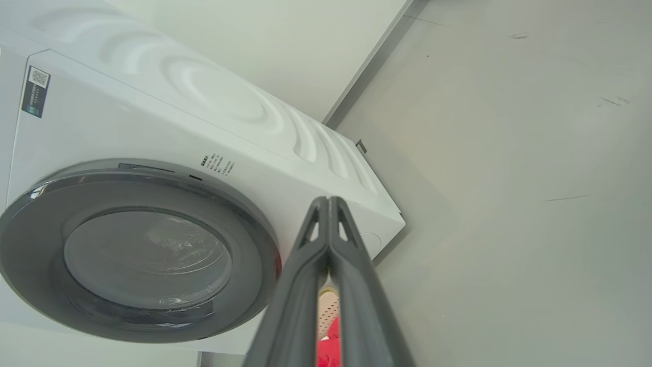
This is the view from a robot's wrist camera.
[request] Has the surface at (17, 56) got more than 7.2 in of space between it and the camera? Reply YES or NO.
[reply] YES.
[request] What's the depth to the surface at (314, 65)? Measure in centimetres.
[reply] I'd say 98.8 cm.
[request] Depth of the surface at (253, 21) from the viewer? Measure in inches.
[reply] Depth: 34.8 in.
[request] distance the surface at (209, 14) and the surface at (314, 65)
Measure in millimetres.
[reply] Around 352 mm.
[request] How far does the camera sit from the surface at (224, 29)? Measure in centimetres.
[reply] Depth: 87.8 cm.
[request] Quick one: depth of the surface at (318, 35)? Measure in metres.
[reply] Roughly 0.941 m from the viewpoint.
